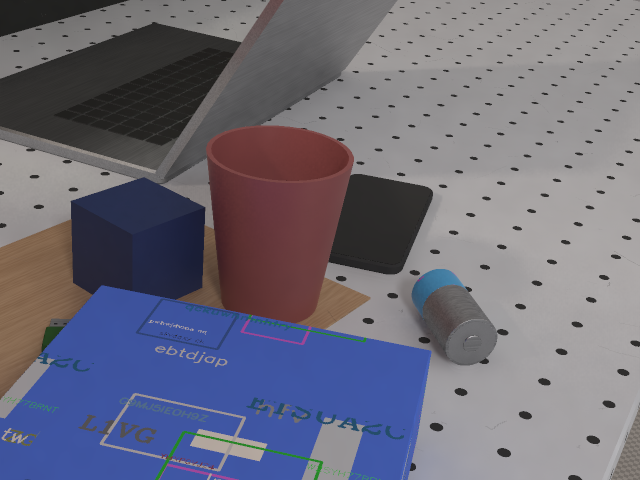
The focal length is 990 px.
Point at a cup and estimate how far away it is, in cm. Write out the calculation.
Position in the image: (275, 216)
Opposite edges: (212, 208), (334, 233)
Span in the image = √((334 − 212)² + (233 − 208)²) = 125 px
True span ≈ 7.4 cm
Depth = focal length × true span / span in the image = 990 × 7.4 / 125 = 58.6 cm
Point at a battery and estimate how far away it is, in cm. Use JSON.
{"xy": [454, 317], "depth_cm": 58.5}
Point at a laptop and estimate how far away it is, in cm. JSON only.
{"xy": [168, 78], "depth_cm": 97.4}
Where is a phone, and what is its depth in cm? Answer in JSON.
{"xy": [379, 223], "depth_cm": 73.8}
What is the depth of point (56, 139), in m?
0.816
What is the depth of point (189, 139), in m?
0.750
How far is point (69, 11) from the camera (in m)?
1.177
